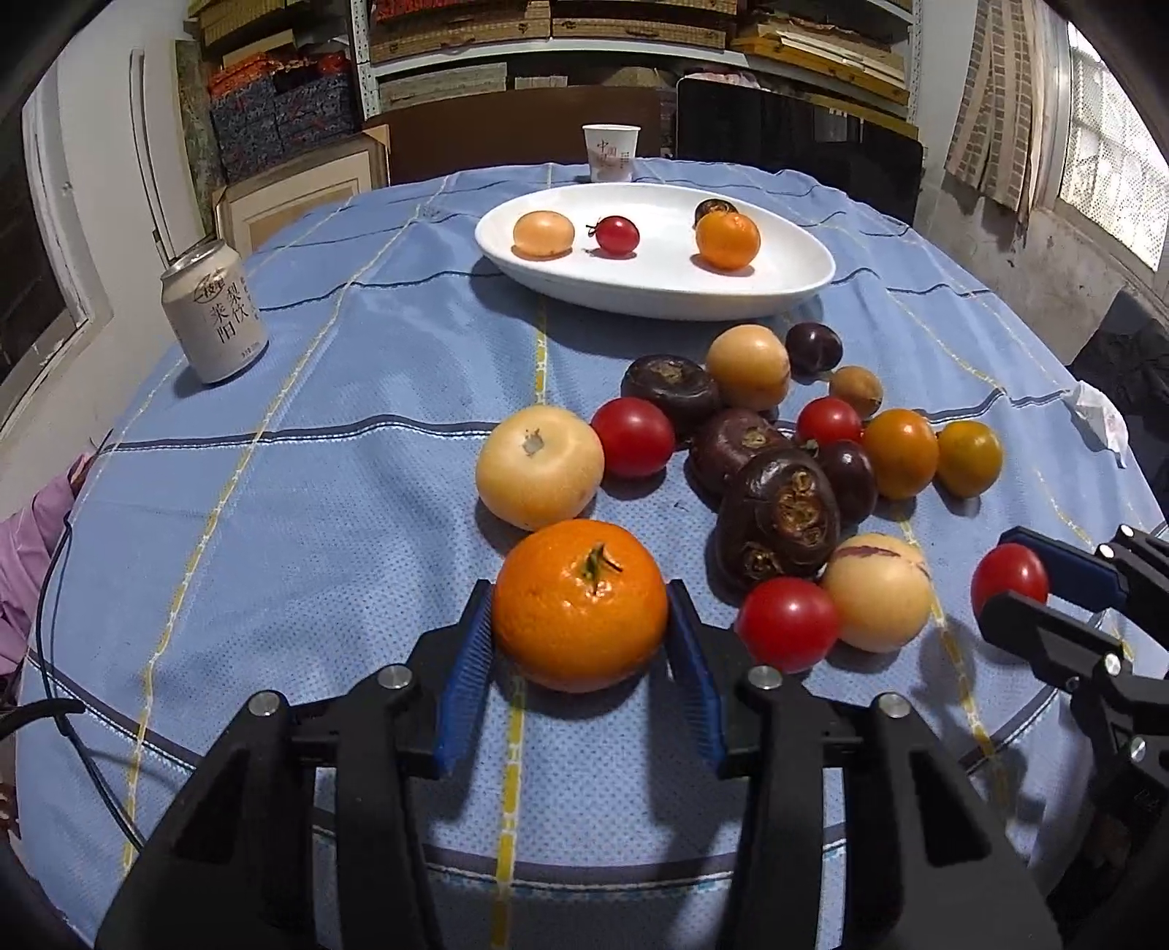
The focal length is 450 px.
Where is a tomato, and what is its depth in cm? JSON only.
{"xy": [635, 433], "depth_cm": 15.9}
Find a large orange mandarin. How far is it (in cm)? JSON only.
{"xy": [578, 605], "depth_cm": 9.7}
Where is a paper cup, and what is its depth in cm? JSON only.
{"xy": [611, 146], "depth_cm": 44.3}
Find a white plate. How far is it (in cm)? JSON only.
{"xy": [785, 268], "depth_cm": 28.7}
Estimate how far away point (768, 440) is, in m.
0.161
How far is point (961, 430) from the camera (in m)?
0.152
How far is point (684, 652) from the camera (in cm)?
9.5
